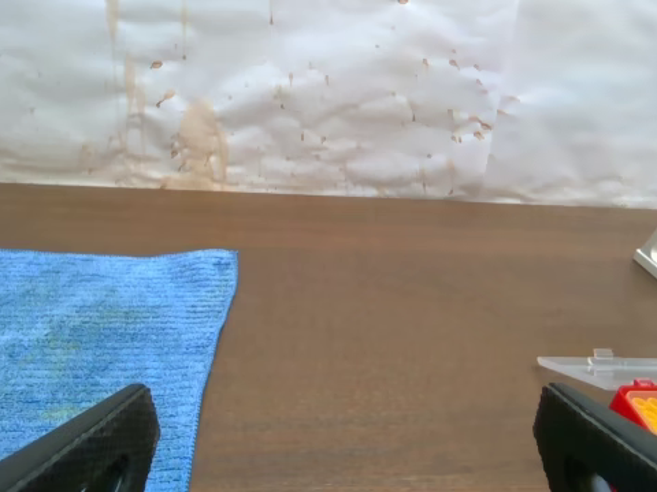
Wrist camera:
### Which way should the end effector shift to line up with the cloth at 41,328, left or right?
I'm going with left.

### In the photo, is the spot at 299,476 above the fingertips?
No.

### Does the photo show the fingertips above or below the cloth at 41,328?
In the photo, the fingertips are below the cloth at 41,328.

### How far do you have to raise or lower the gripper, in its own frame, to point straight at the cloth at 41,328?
Shift 137 millimetres down.

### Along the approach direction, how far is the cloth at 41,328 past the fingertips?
194 millimetres from the fingertips.

